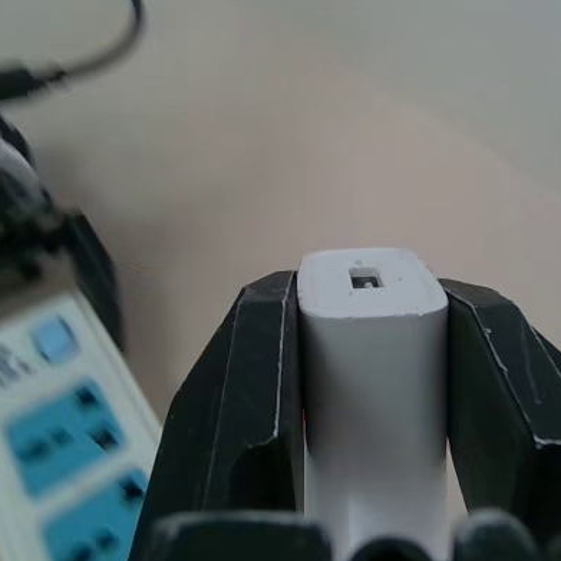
The horizontal direction the blue switch seen at (53, 336) must move in the image to reach the white charger seen at (372, 302) is right.
Pushing the white charger seen at (372, 302) to the blue switch seen at (53, 336) moves it, in depth from the camera, farther
